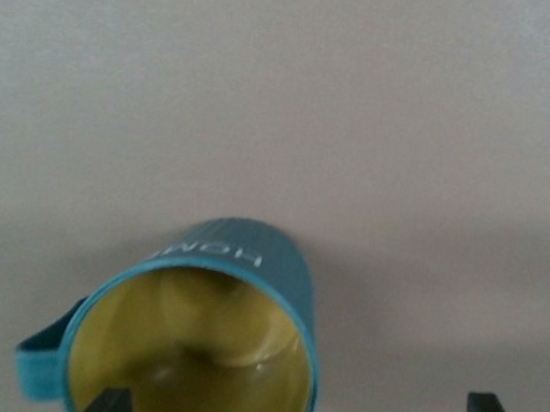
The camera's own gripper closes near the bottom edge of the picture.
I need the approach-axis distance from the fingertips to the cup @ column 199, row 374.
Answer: I'd say 9.7 cm.
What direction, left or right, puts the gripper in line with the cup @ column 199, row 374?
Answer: My answer: left.
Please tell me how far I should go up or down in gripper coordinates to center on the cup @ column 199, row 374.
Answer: Move 3.3 cm down.
